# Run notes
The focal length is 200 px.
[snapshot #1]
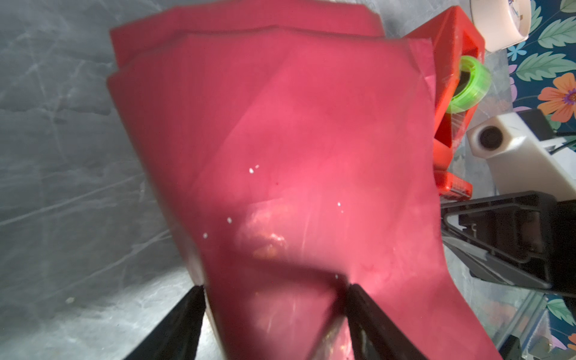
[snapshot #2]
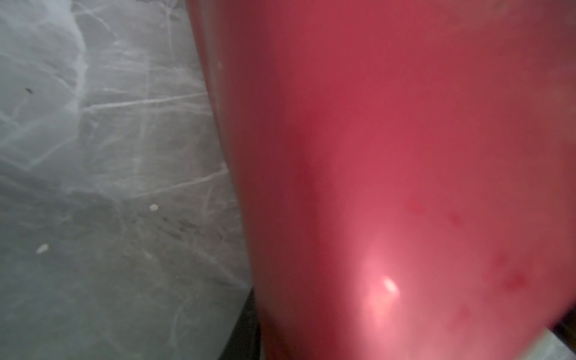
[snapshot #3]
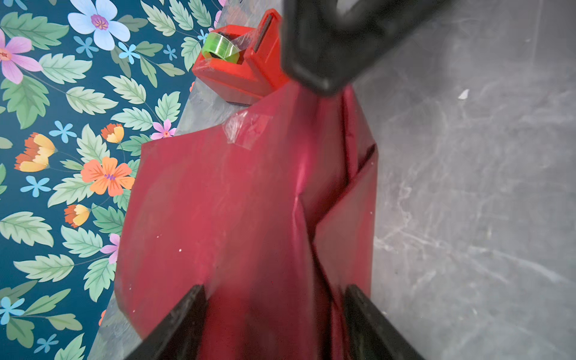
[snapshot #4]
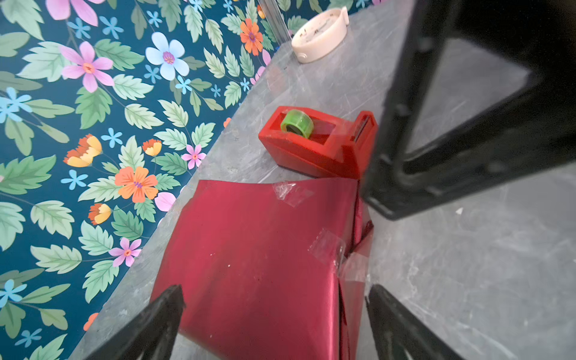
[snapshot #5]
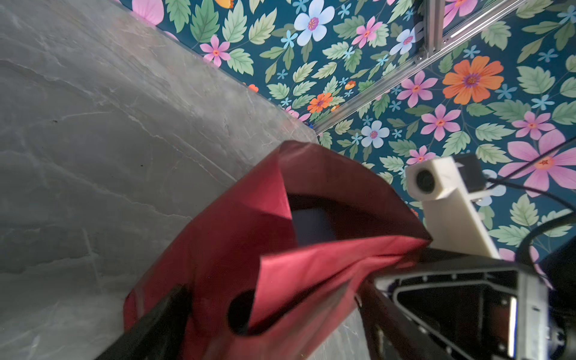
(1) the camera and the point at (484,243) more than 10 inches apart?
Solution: No
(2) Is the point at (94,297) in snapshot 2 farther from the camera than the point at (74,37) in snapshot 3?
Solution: No
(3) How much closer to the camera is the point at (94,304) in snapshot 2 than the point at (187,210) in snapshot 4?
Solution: 6.3 inches
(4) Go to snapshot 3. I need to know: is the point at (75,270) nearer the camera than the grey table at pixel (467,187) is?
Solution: No
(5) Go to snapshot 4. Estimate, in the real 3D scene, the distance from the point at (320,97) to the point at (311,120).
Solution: Approx. 6.1 inches
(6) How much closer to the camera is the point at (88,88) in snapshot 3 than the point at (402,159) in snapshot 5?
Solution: 10.3 inches
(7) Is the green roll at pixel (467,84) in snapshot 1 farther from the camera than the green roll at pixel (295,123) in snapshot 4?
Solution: No
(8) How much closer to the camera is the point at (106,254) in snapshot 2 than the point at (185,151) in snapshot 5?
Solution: 7.2 inches
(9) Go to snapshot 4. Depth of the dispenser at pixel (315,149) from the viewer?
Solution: Approx. 8.9 inches
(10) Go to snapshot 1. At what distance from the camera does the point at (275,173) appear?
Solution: Approx. 2.5 inches
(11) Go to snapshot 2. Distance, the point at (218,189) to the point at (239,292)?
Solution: Approx. 1.8 inches
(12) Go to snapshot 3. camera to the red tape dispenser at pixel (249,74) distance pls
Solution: Approx. 7.7 inches
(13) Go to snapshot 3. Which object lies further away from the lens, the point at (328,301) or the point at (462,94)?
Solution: The point at (462,94)
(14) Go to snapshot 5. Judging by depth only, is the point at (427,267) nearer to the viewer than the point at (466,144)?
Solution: Yes
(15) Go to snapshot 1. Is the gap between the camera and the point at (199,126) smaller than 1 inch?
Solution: No
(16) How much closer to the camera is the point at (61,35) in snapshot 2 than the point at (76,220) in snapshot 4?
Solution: 11.5 inches
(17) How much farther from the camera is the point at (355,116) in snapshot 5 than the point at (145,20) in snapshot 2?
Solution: 25.1 inches
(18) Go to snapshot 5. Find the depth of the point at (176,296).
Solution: Approx. 3.2 inches
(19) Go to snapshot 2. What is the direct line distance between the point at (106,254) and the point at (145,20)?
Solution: Approx. 4.0 inches
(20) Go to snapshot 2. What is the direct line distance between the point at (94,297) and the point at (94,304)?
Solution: Approx. 0.1 inches
